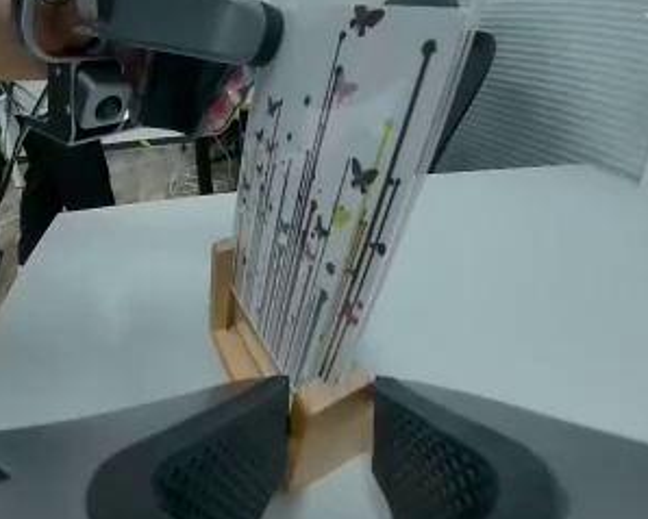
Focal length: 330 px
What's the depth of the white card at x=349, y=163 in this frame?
about 3.4 inches
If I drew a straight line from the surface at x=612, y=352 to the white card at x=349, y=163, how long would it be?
about 9.7 inches
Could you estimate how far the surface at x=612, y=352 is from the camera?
about 7.4 inches
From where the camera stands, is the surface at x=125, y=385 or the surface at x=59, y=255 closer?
the surface at x=125, y=385
